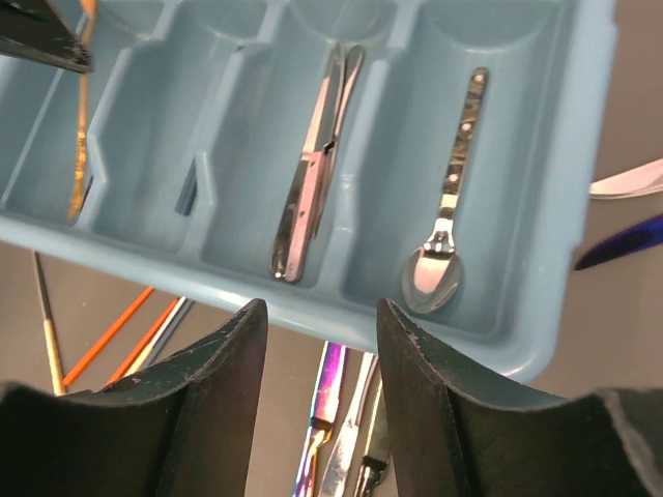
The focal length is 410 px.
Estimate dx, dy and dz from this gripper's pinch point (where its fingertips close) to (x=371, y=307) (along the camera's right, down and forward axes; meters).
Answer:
(0.032, 0.019, 0.140)

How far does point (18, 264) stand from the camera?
1.467 ft

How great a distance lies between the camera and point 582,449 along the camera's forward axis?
0.117 ft

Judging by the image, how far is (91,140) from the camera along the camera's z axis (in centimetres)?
35.3

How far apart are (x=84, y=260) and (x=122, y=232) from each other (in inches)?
3.22

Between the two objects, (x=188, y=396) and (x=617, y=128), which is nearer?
(x=188, y=396)

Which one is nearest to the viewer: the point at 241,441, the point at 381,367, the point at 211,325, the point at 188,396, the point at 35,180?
the point at 188,396

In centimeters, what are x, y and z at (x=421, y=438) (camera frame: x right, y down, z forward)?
(1.8, 3.7, 7.9)

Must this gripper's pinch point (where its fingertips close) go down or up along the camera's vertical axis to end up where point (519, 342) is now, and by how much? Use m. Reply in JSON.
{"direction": "down", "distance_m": 0.026}

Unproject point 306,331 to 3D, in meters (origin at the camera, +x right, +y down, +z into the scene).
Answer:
(-0.015, 0.048, 0.242)

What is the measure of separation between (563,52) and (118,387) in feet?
0.979

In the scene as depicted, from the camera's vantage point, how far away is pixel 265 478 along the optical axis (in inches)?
12.37

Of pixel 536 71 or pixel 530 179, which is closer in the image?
pixel 530 179

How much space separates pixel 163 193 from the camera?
15.69 inches

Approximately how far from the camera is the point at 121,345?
0.382 metres

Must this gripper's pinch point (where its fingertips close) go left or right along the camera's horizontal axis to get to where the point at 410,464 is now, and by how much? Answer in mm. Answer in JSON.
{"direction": "right", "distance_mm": 21}

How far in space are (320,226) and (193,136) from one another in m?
0.174

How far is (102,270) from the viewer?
0.975ft

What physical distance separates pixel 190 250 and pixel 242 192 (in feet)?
0.220

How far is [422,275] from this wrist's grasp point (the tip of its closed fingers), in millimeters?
157

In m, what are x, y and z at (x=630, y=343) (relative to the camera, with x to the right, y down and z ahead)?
(0.200, 0.061, 0.268)

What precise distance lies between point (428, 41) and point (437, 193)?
0.127 metres

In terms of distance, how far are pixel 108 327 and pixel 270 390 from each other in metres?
0.183

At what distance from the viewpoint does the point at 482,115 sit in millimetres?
328

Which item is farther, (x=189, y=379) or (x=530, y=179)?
(x=530, y=179)

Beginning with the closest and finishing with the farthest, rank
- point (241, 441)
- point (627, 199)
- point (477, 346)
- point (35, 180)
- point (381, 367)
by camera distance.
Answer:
point (241, 441) < point (381, 367) < point (477, 346) < point (627, 199) < point (35, 180)

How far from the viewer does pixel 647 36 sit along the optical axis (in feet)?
1.032
